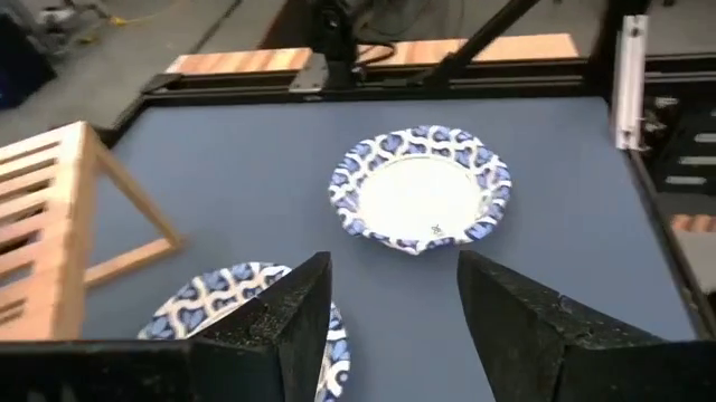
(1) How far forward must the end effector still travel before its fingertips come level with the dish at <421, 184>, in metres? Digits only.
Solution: 0.313
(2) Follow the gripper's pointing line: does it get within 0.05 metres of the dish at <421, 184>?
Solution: no
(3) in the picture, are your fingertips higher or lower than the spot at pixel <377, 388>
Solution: higher
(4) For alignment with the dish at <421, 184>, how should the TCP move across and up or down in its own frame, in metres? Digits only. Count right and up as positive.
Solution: [0.060, -0.069]
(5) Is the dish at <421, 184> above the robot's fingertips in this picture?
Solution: yes
